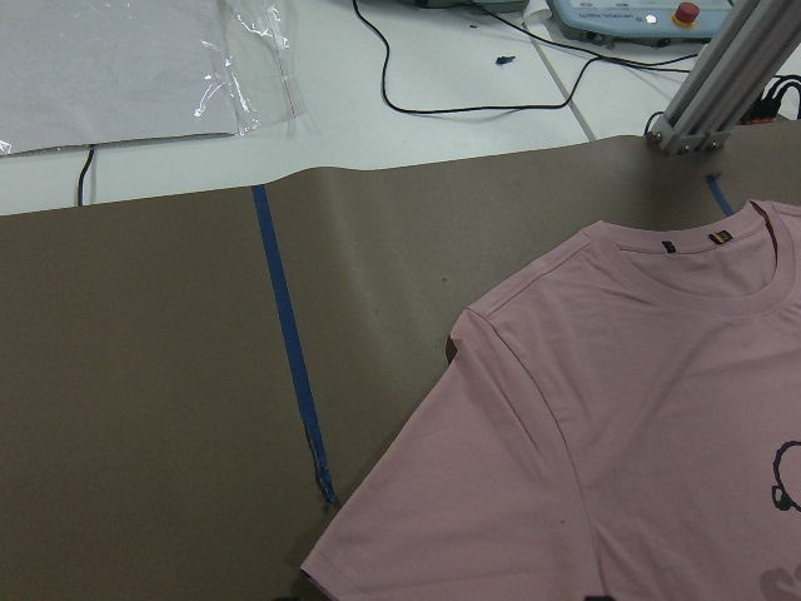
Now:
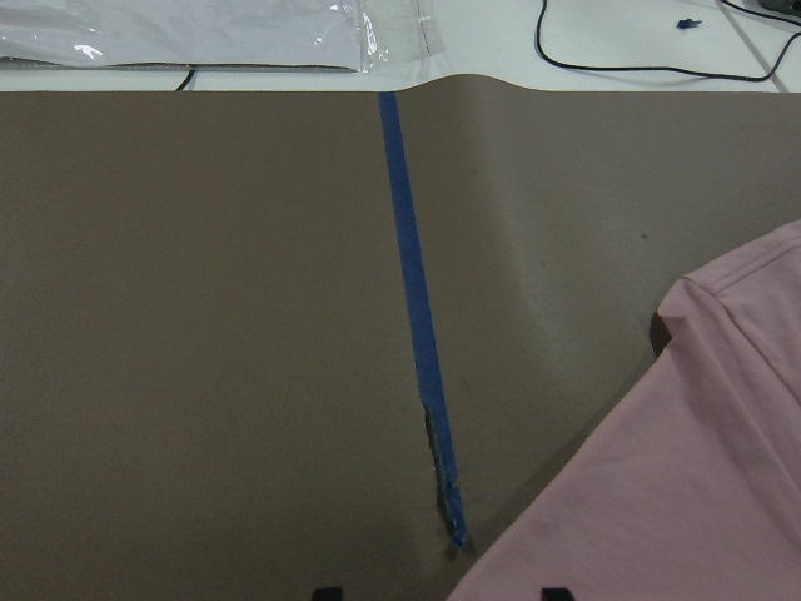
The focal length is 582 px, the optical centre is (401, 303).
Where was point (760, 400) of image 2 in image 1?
[511, 384]
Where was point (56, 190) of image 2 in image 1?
[22, 302]
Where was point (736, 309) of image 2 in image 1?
[499, 326]
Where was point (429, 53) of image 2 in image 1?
[295, 113]
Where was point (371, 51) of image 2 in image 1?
[244, 116]
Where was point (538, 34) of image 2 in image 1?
[384, 82]
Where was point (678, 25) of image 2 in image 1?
[497, 62]
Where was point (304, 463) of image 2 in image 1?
[230, 469]
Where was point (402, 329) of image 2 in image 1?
[284, 372]
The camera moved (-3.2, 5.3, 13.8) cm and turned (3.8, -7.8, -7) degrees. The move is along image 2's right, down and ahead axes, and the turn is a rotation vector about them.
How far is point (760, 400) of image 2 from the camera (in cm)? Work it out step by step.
In image 1: (511, 384)
Lens distortion: small
Corrected for the turn = (511, 384) rotated by (-3.8, 7.8, 7) degrees = (584, 446)
Shift in x = 584 - 760 = -176 px
Pixels from centre = 584 - 401 = 183 px
Depth = (focal length * move right - pixels from centre * move ahead) / shift = (582 * (-3.2) - 183 * 13.8) / (-176) = (-1862.4 - 2525.4) / (-176) = -4387.8 / (-176) = 24.9 cm
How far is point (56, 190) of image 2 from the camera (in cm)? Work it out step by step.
In image 1: (22, 302)
Lens distortion: small
Corrected for the turn = (22, 302) rotated by (-3.8, 7.8, 7) degrees = (127, 301)
Shift in y = 301 - 190 = 111 px
Pixels from centre = 301 - 303 = -2 px
Depth = (focal length * move down - pixels from centre * move ahead) / shift = (582 * 5.3 - (-2) * 13.8) / 111 = (3084.6 - (-27.6)) / 111 = 3112.2 / 111 = 28.0 cm
